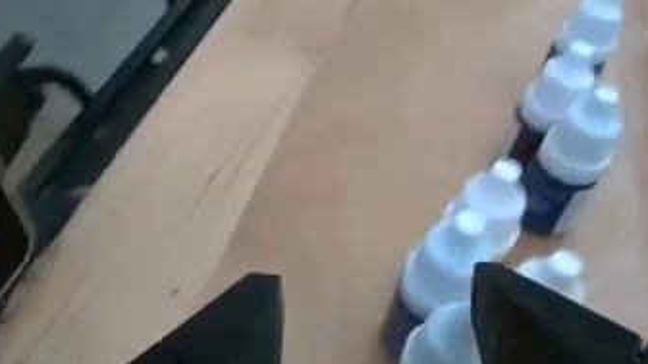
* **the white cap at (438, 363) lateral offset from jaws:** Right: 11 mm.
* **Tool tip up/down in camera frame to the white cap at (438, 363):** Down.
